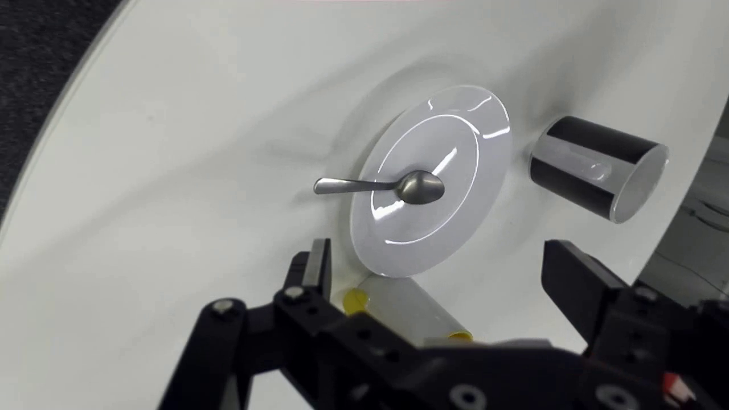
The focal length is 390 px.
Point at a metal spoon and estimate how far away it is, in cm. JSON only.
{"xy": [418, 188], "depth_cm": 34.6}
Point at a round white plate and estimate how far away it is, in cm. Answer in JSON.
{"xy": [446, 138], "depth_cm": 34.8}
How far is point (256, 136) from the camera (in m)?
0.253
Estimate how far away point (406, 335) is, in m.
0.337
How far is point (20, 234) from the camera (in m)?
0.208
